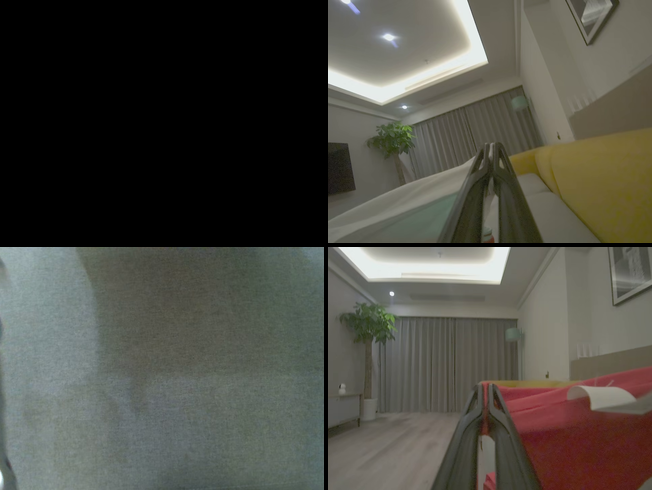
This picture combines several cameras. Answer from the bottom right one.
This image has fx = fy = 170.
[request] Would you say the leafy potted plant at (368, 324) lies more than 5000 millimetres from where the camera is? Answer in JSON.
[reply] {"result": false}
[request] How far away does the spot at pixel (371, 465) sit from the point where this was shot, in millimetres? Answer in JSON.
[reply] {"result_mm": 1179}
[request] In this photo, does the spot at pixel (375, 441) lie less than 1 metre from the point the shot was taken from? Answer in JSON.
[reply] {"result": false}
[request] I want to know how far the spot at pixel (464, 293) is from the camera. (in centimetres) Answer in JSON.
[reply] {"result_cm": 322.5}
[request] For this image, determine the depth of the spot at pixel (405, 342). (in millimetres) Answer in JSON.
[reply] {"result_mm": 3437}
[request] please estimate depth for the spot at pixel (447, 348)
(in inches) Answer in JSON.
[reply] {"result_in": 138.5}
